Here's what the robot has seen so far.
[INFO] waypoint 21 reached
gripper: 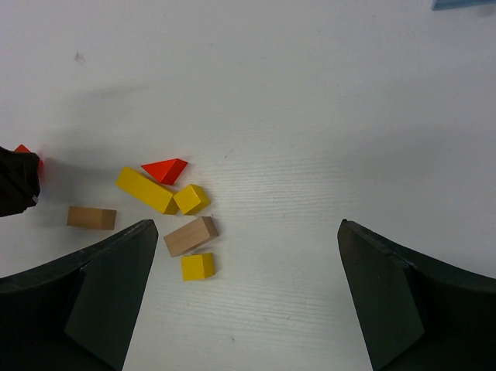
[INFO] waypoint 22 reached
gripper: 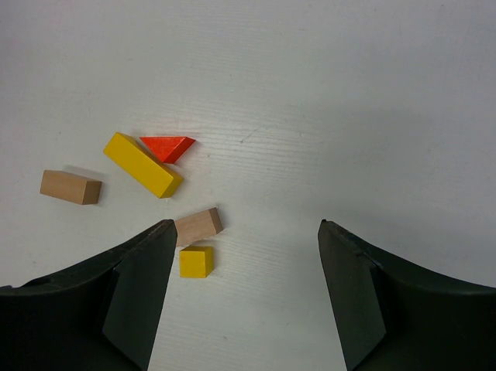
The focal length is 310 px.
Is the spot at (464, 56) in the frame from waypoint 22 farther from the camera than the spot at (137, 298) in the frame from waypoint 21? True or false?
True
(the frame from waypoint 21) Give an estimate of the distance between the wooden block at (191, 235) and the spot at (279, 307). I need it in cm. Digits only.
11.5
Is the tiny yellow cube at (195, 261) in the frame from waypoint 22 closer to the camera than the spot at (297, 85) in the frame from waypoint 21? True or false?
True
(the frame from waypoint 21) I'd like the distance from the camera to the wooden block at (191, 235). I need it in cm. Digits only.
31.6
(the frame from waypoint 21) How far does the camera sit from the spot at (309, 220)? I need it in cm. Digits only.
30.8
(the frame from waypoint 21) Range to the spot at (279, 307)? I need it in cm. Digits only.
30.6
